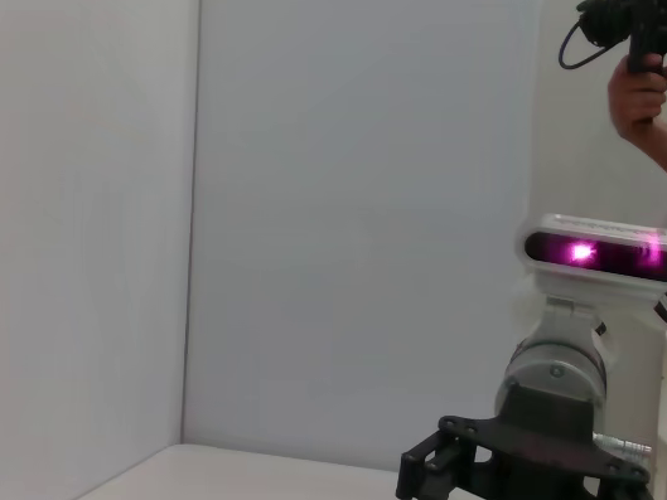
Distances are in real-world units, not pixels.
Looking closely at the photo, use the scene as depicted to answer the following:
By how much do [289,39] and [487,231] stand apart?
1.048 feet

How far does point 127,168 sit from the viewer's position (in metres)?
0.768

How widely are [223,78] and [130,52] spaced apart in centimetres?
17.9

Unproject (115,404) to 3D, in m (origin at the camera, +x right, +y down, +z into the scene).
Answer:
(-0.225, 0.160, 0.783)

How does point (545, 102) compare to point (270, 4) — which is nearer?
point (270, 4)

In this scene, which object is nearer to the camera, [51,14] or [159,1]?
[51,14]

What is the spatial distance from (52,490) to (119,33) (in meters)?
0.430

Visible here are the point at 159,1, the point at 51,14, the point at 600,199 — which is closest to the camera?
the point at 51,14

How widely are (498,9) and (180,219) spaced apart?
0.429 metres

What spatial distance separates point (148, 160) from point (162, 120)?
0.055 meters

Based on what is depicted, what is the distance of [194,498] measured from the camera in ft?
2.480

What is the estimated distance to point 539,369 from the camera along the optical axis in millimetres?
449

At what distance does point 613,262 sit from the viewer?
46.3 centimetres

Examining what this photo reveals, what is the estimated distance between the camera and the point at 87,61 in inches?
26.83

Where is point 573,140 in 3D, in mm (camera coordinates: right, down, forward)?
(534, -245, 1755)

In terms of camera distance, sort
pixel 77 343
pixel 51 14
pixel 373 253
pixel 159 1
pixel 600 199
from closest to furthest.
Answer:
pixel 51 14
pixel 77 343
pixel 159 1
pixel 373 253
pixel 600 199

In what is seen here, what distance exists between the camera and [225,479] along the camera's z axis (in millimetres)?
819

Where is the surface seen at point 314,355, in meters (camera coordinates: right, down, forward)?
(-0.022, 0.126, 0.907)

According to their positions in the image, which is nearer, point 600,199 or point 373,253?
point 373,253

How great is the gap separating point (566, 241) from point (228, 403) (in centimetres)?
57.0

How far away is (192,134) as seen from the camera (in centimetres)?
91.7

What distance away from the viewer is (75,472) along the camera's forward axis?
72.1 cm

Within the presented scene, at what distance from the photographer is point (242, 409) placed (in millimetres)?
929
